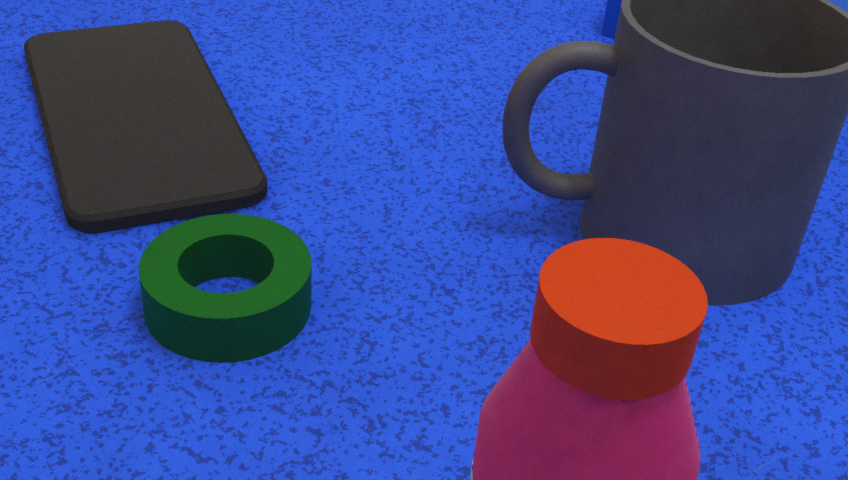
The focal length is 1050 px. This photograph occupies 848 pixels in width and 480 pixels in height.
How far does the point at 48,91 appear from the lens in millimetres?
459

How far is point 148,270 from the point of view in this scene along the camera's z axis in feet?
1.144

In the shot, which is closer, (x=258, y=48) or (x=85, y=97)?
(x=85, y=97)

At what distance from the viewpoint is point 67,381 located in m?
0.332

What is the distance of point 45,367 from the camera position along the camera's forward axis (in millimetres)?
336

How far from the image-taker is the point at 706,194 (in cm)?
35.7

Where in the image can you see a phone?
[138,127]

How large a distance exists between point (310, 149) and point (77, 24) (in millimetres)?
165

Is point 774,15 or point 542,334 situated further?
point 774,15

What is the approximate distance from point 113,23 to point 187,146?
0.458 ft

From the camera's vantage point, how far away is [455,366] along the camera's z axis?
34.9 centimetres

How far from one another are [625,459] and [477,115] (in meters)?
0.311

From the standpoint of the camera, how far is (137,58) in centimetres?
48.9

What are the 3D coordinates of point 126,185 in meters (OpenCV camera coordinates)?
(-0.115, -0.021, 0.406)

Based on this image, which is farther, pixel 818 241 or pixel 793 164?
pixel 818 241

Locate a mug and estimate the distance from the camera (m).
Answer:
(702, 133), 0.345 m

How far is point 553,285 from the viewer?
0.187m

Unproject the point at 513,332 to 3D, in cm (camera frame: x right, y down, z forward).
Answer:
(3.1, 3.2, 36.5)

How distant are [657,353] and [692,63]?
180 millimetres
